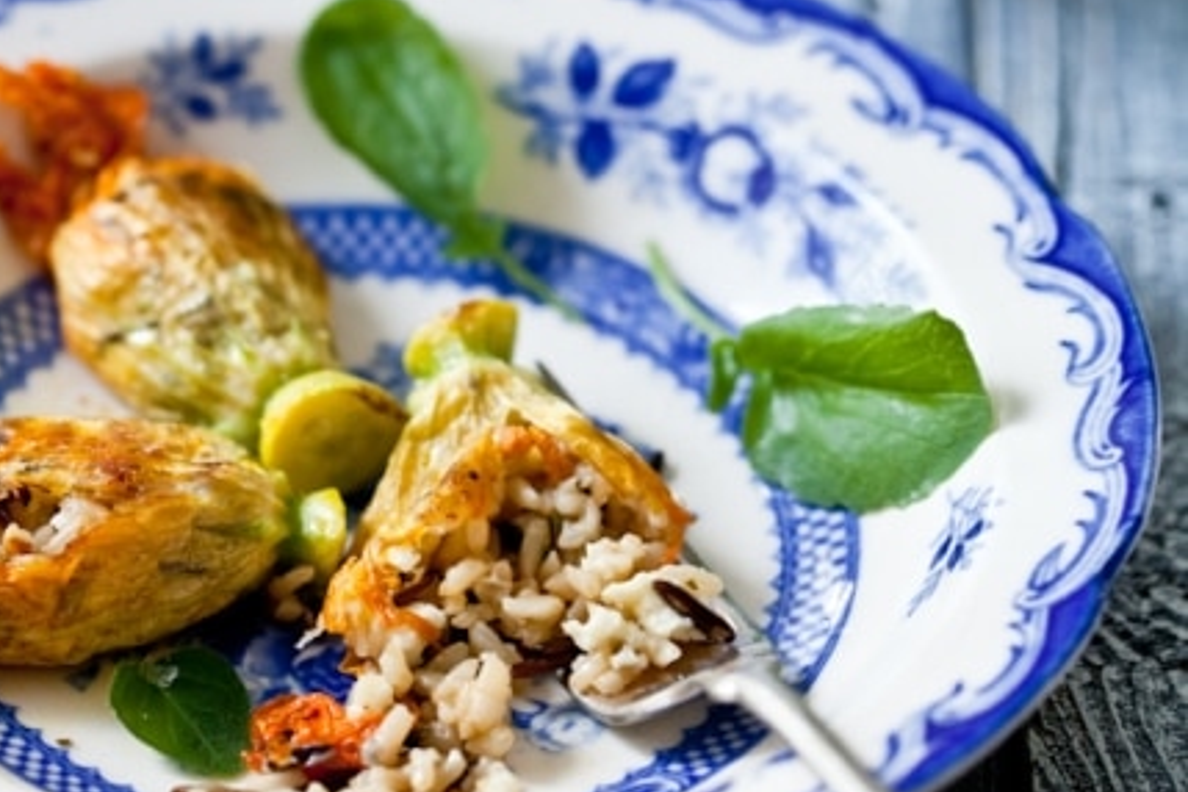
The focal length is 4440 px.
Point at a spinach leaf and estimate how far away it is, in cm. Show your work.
Position in the image: (846, 397)
Edges: (652, 272), (978, 441)
Span in the image = √((978 − 652)² + (441 − 272)²) = 367 px
Real span ≈ 6.0 cm
Distance = focal length × real span / span in the image = 4440 × 6.0 / 367 = 72.6 cm
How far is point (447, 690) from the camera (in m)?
0.680
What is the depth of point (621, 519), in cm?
70.7
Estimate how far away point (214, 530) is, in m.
0.693
